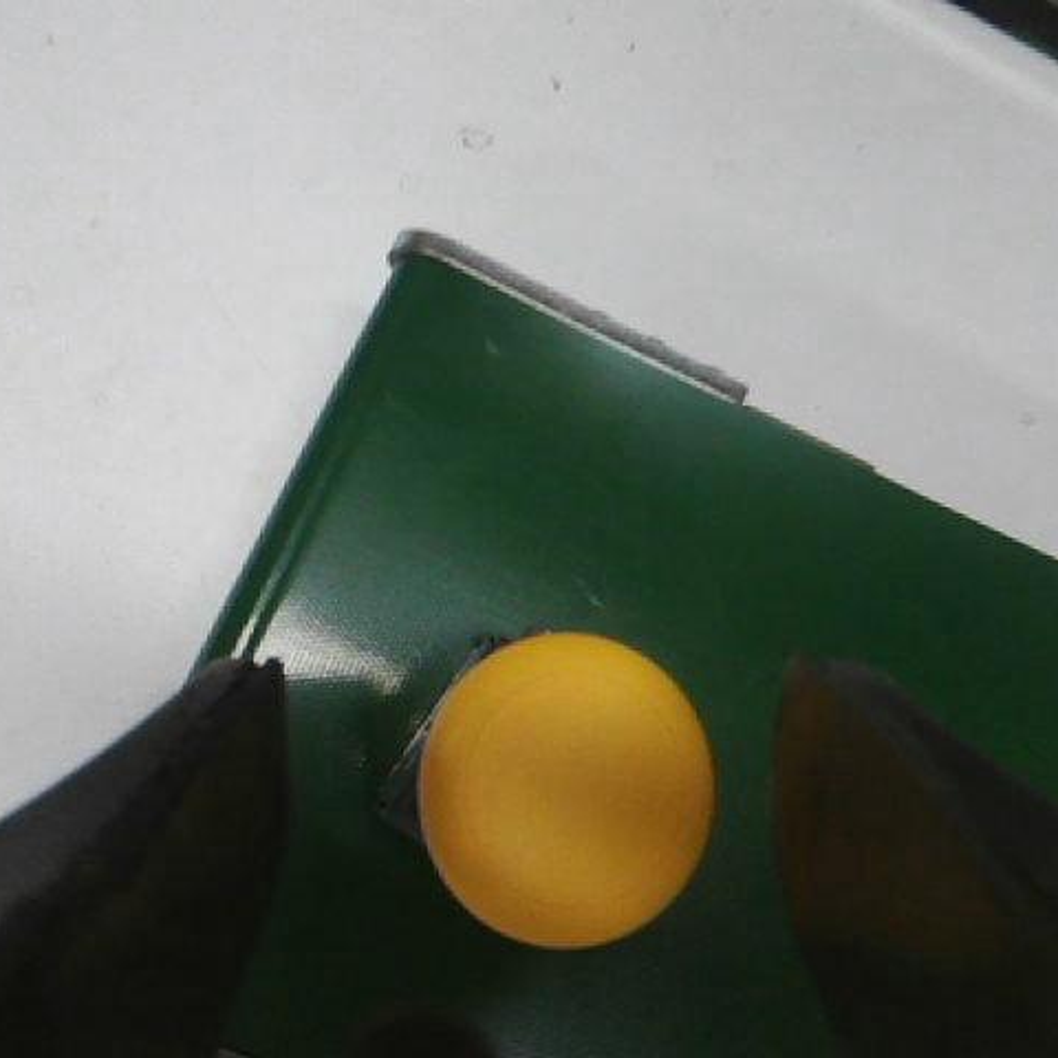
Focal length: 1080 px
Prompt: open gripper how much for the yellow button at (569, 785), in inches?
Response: I'd say 1.5 inches.

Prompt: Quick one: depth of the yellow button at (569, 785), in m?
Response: Roughly 0.129 metres from the viewpoint.

